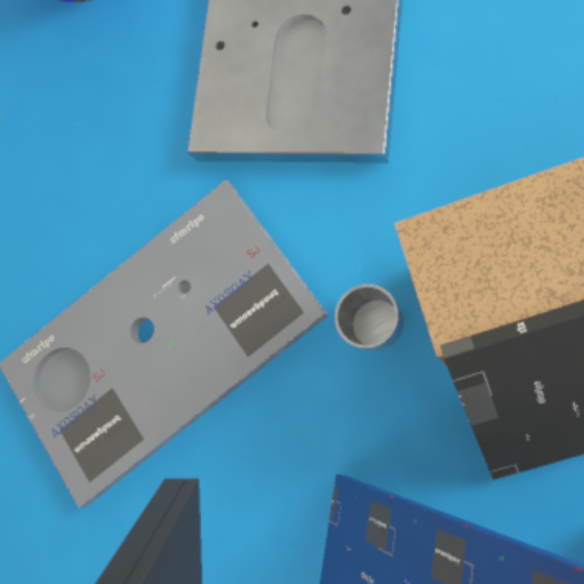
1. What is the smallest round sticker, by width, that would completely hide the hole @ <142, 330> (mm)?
14
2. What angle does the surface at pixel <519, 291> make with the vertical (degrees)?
90
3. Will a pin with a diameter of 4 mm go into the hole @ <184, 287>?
Yes
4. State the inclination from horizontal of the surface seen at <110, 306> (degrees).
0
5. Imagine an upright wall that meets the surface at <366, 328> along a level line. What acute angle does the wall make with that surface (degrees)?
90
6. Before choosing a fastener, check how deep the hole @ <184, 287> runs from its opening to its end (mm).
4
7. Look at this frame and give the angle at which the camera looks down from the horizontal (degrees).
69
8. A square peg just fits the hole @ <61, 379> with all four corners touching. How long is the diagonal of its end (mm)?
35
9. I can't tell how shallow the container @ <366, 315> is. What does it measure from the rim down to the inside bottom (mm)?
27
